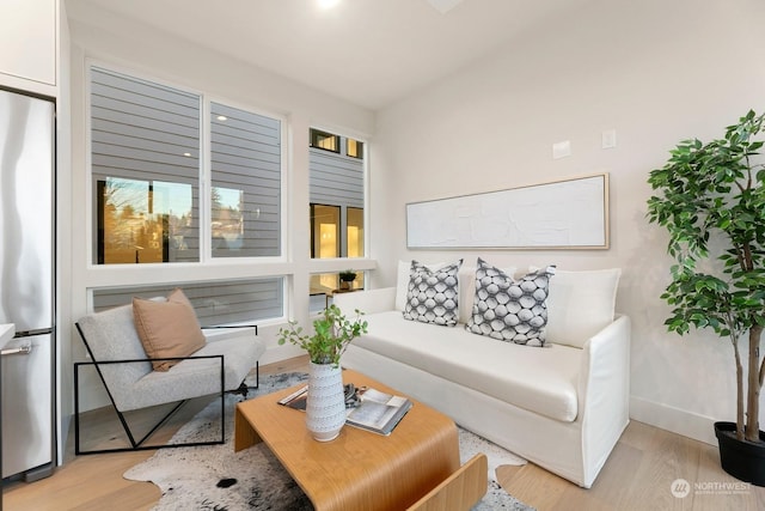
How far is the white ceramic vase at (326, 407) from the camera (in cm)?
141.0
